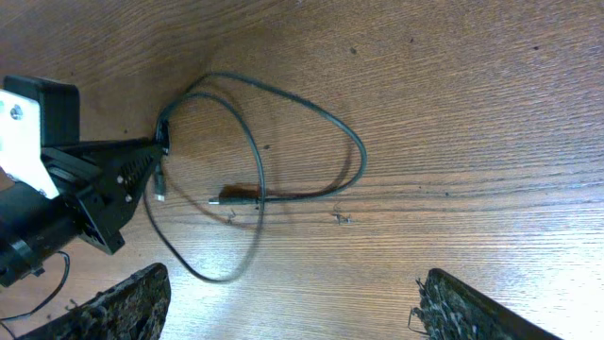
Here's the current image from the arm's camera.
Question: Between the spot at pixel column 106, row 310 and the spot at pixel column 199, row 106, which is nearer the lens?
Answer: The spot at pixel column 106, row 310

Question: Taking the spot at pixel column 212, row 49 as the reference, how far behind it is the spot at pixel column 52, row 25 in depth? A rough figure will do.
Answer: Around 3 in

Question: So which is further, the spot at pixel column 129, row 108 or the spot at pixel column 475, row 304?
Answer: The spot at pixel column 129, row 108

Question: Please tell me the depth of the spot at pixel column 457, row 172 as seen from the camera. A rough figure will do.
Answer: Around 8 in

